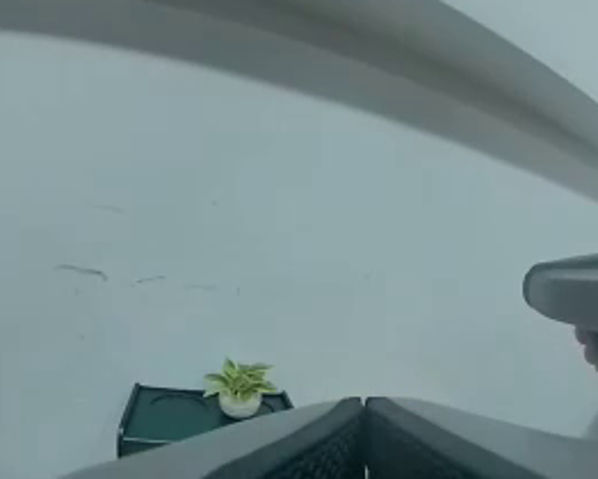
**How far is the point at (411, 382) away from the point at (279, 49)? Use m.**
Around 0.678 m.

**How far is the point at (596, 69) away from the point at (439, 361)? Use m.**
Around 0.782 m.

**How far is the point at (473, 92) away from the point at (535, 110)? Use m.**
Around 0.209 m.

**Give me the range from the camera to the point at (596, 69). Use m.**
The point at (596, 69) sits about 0.577 m away.

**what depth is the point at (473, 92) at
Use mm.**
677 mm.

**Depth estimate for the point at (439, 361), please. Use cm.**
65.9 cm.

